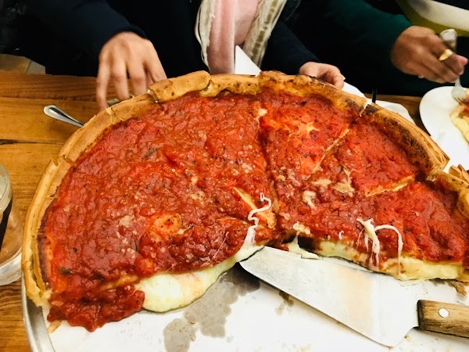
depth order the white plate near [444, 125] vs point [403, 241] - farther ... The white plate near [444, 125]
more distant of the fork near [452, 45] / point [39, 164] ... The fork near [452, 45]
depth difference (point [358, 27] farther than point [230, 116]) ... 263 millimeters
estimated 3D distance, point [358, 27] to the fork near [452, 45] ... 171 millimeters
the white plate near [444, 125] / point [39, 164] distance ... 593 millimeters
